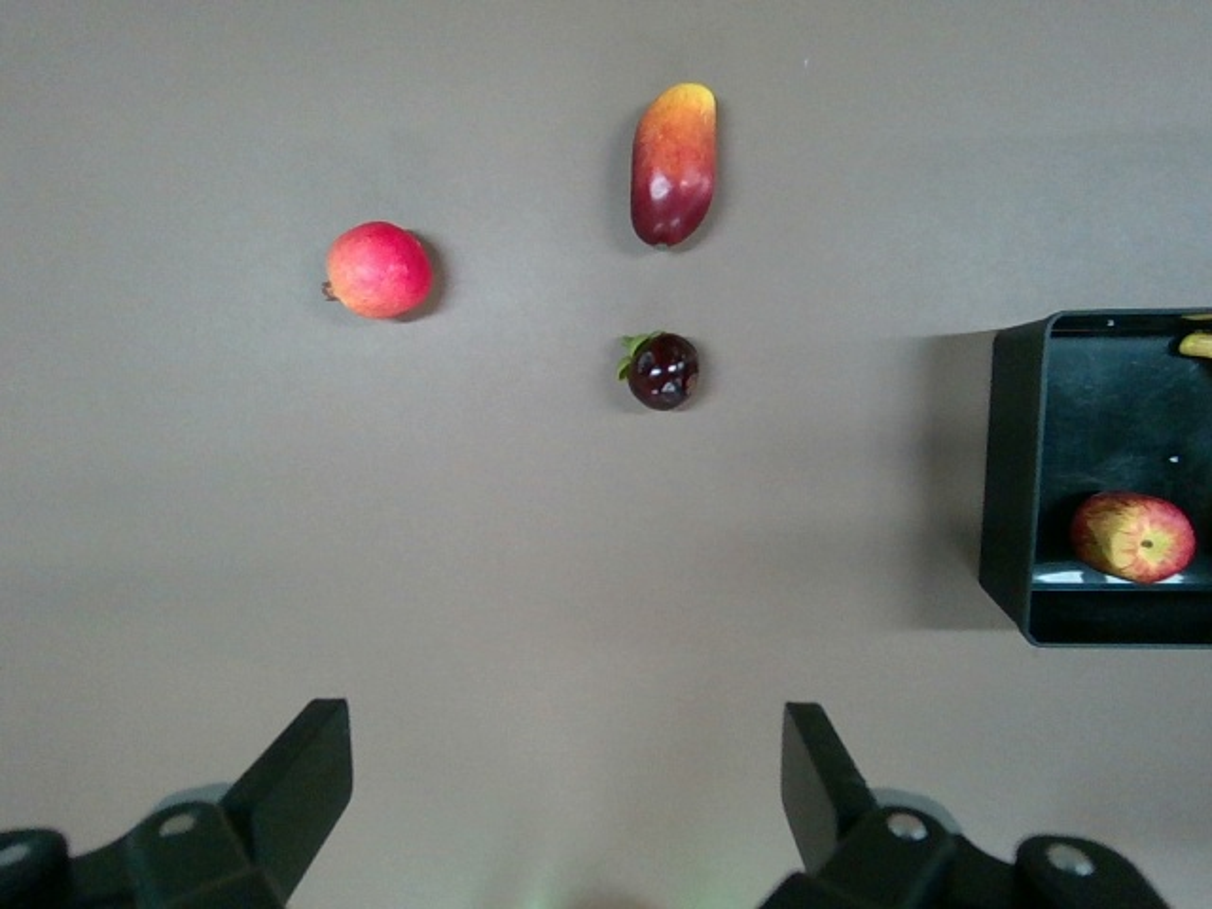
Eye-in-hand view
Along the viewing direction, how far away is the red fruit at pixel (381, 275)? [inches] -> 22.1 in
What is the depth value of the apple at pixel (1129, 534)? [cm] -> 54.7 cm
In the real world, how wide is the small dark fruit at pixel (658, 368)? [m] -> 0.062 m
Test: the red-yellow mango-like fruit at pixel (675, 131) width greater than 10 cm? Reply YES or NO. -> NO
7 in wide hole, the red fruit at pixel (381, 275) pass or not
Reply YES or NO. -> YES
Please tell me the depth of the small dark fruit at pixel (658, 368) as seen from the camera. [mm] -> 569 mm
